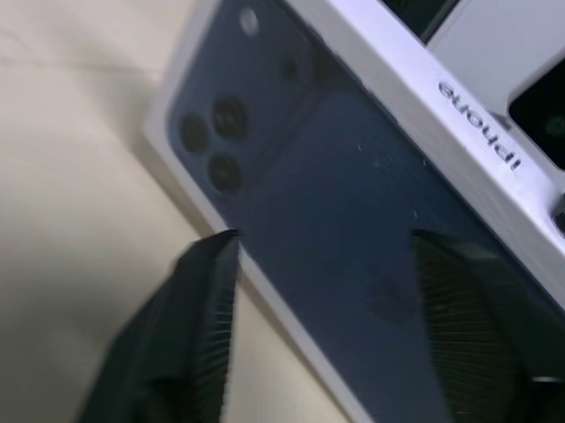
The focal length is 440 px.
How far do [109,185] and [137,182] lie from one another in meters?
0.01

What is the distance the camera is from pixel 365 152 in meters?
0.12

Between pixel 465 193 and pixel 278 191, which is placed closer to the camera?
pixel 465 193

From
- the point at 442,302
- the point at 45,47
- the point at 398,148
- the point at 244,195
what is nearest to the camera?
the point at 442,302

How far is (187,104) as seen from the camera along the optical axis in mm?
166

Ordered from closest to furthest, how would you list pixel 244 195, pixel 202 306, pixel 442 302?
pixel 202 306 → pixel 442 302 → pixel 244 195

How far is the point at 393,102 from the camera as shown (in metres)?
0.12

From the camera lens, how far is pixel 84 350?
12.7 centimetres

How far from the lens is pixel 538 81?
0.18 metres

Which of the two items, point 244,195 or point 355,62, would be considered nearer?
point 355,62

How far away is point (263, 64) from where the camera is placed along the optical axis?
0.453 feet

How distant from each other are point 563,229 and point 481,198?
0.071 feet

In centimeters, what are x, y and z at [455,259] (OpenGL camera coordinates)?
(3.4, -1.0, -8.5)

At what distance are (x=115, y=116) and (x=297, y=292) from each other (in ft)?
0.41

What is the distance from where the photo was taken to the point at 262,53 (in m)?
0.14

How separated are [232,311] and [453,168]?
2.65 inches

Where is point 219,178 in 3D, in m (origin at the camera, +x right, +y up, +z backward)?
(-0.023, 0.012, -0.166)

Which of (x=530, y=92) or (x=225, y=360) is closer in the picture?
(x=225, y=360)

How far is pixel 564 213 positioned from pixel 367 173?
0.170 feet

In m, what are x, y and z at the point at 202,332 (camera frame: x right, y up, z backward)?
(-0.012, -0.019, -0.067)

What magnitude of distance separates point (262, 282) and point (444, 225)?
74mm

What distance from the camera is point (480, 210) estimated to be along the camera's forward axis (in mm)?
111

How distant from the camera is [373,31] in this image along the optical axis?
4.81 inches
